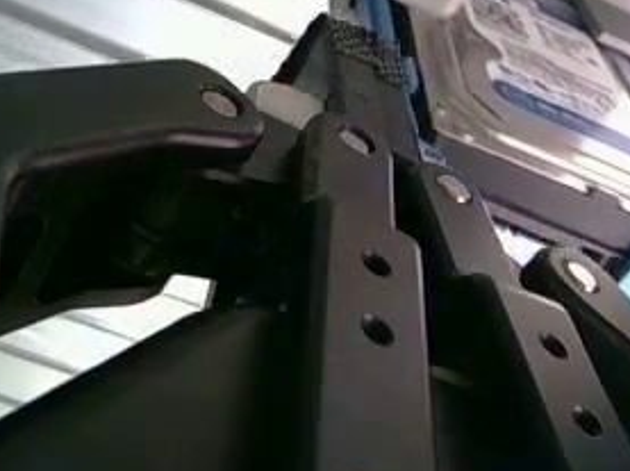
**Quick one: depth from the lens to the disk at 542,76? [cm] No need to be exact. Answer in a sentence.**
In this image, the depth of the disk at 542,76 is roughly 28 centimetres.

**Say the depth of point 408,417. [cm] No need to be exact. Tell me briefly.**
The distance between the lens and point 408,417 is 8 centimetres.

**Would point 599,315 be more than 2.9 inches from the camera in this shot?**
yep

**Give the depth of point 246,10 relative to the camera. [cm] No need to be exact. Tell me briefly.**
The z-distance from the camera to point 246,10 is 37 centimetres.

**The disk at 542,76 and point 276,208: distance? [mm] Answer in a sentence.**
Going straight from the disk at 542,76 to point 276,208 covers 184 millimetres.

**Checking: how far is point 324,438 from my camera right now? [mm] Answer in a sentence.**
Seen from the camera, point 324,438 lies at a depth of 70 millimetres.

